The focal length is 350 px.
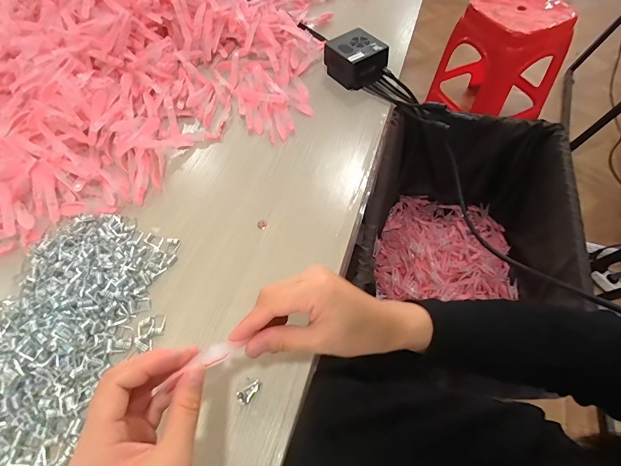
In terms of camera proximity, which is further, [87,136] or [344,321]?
[87,136]

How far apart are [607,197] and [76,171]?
1665 millimetres

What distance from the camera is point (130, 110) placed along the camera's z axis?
1.689 feet

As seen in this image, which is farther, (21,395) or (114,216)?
(114,216)

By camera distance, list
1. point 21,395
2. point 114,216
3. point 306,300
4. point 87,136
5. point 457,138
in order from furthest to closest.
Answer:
point 457,138 → point 87,136 → point 114,216 → point 21,395 → point 306,300

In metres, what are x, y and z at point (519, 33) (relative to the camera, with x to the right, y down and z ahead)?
(0.679, -0.649, 1.127)

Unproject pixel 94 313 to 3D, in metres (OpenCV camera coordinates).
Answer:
(-0.219, 0.081, 0.351)

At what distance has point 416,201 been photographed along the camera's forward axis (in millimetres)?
1264

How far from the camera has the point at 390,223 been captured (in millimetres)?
1205

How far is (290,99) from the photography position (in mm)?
530

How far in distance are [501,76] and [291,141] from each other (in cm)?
126.6

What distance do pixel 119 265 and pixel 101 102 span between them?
0.879ft

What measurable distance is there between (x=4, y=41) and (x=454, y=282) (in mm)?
1119

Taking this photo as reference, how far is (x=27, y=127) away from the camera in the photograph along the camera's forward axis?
472 mm

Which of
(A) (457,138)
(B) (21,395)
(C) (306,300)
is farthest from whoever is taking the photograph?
(A) (457,138)

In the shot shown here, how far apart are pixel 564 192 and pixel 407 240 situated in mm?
427

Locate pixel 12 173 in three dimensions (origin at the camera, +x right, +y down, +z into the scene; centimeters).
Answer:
(-38.1, -7.6, 44.2)

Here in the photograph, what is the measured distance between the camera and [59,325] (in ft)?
1.115

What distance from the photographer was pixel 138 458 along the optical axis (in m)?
0.196

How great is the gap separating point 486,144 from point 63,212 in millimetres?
1085

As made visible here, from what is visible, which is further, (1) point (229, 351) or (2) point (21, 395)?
(2) point (21, 395)

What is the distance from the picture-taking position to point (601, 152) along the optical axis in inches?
51.87

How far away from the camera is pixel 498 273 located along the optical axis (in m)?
1.042
